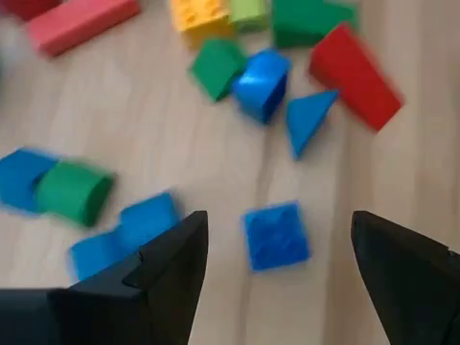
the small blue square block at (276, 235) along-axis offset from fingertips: 53 mm
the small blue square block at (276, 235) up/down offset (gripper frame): down 34 mm
